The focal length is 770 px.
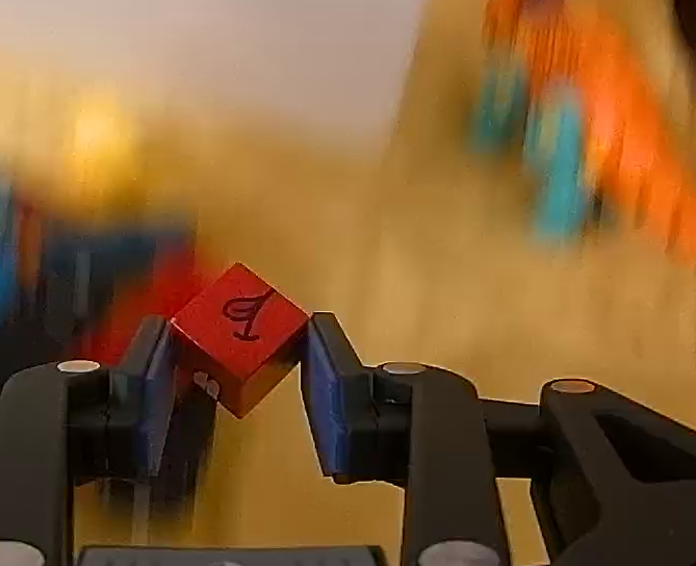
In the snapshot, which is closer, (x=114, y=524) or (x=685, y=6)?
(x=114, y=524)

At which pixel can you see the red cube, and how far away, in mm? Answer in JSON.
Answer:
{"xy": [242, 339], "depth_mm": 138}

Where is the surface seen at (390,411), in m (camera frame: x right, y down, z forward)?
(0.006, 0.018, 0.107)

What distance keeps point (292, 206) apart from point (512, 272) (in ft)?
0.283

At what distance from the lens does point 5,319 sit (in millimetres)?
216

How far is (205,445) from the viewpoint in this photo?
0.217m

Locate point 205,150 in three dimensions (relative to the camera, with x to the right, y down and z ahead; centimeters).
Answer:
(-5.8, -5.4, 31.1)

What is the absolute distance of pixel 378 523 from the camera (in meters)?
0.217

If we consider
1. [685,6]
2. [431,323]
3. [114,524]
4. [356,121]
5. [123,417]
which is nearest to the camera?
[123,417]

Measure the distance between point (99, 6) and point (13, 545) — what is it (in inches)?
10.58

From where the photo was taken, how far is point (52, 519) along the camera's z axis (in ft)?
0.212

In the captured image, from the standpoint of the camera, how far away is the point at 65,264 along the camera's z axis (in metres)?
0.239

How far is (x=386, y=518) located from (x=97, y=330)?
101mm

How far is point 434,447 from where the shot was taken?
87mm

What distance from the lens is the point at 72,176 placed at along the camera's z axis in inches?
10.65

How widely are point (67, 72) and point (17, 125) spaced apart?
34 millimetres

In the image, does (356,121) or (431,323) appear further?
(356,121)

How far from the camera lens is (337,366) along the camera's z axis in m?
0.117
